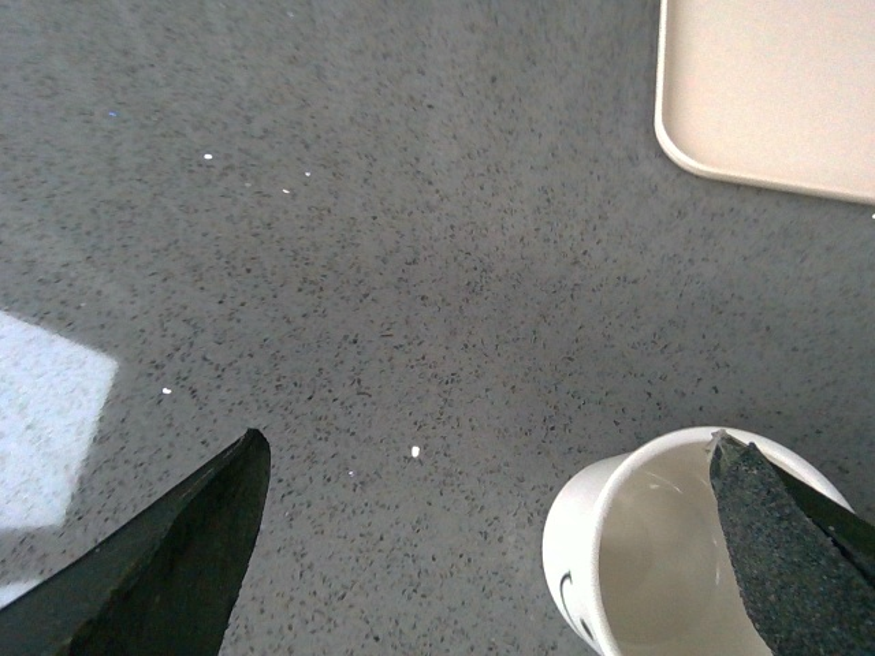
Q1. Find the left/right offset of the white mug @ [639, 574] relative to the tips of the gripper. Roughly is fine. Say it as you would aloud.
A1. right: eight centimetres

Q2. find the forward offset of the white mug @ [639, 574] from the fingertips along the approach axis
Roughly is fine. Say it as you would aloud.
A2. eight centimetres

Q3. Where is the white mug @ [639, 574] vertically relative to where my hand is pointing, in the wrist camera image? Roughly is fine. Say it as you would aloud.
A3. down: fourteen centimetres

